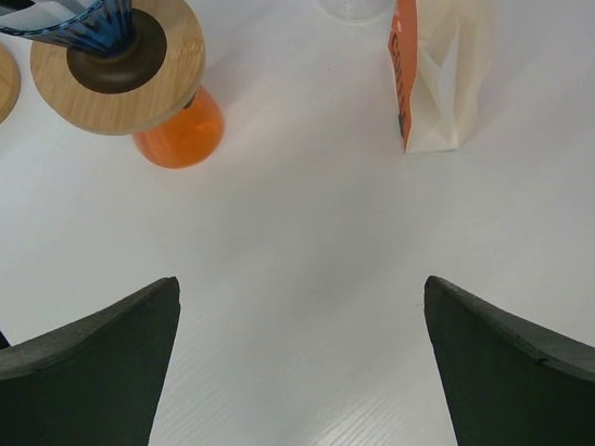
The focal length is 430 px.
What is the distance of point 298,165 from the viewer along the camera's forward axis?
423mm

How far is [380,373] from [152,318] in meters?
0.294

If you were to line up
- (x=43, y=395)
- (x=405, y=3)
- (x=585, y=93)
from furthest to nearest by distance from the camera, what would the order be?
(x=585, y=93) > (x=405, y=3) > (x=43, y=395)

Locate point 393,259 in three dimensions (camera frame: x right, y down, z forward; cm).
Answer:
(9.0, 3.5, 39.7)

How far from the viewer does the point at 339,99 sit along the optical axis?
44.1 centimetres

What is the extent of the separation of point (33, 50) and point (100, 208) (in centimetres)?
15.8

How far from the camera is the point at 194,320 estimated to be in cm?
38.7

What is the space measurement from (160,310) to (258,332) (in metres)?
0.263

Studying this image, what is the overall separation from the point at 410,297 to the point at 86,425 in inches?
13.28

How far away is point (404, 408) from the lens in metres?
0.363

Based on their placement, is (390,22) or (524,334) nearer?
(524,334)

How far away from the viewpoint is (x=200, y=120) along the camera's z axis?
393mm

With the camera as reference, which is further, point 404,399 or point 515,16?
point 515,16

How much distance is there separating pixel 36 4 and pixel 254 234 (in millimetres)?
245

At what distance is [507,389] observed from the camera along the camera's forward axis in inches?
3.44

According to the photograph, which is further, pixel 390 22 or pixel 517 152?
pixel 390 22

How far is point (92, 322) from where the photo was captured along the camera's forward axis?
101 mm

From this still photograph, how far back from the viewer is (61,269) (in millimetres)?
401

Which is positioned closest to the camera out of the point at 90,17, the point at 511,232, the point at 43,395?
the point at 43,395

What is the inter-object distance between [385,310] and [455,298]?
0.900 feet

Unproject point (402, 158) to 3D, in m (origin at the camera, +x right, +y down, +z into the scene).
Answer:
(0.104, -0.063, 0.423)

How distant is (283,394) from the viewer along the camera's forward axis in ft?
1.209

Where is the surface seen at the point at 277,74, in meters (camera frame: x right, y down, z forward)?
(-0.021, -0.155, 0.450)
